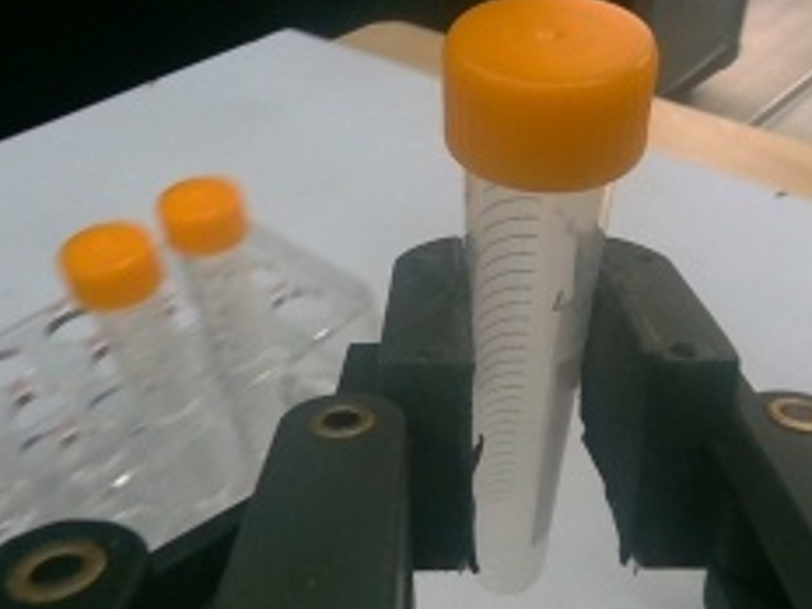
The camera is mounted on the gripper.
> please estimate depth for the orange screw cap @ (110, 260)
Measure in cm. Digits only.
16.8
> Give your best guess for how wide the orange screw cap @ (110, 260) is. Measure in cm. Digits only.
1.8
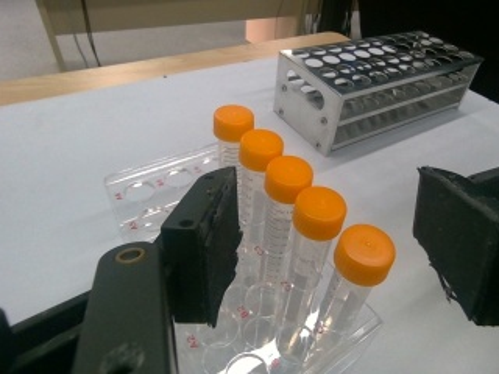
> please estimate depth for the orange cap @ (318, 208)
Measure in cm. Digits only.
13.2
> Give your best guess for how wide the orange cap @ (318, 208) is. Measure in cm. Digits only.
1.9
